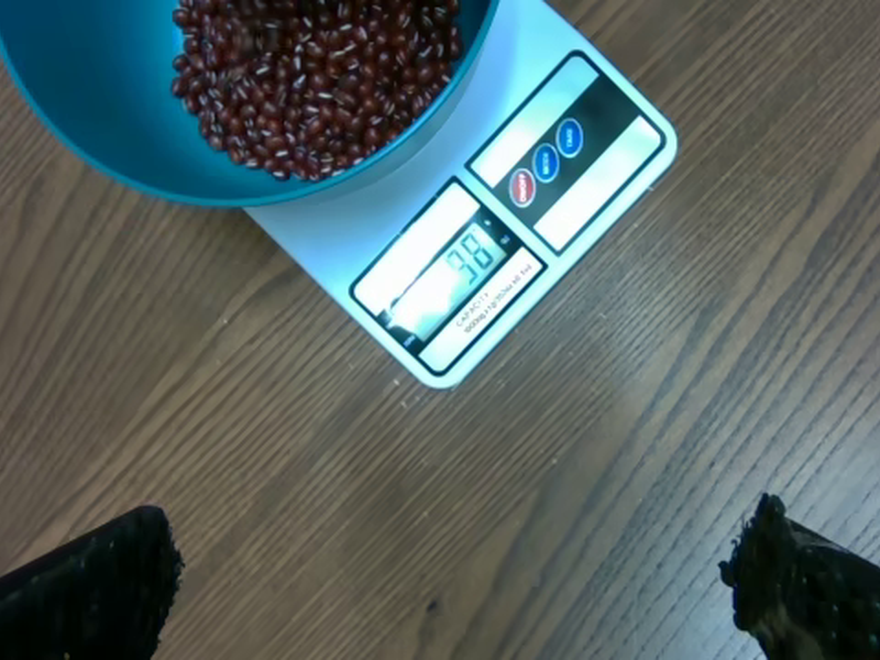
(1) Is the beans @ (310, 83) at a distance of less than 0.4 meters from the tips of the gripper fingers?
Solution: yep
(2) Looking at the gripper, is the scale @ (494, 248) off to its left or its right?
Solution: right
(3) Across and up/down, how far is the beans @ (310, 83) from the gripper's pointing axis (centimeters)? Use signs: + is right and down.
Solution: -5.9, -5.8
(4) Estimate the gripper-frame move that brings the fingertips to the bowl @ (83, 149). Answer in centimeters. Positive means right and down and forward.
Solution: -11.8, -4.3, 11.6
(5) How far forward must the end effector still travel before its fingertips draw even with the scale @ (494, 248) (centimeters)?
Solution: 17.3
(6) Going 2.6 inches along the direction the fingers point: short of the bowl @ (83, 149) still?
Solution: yep
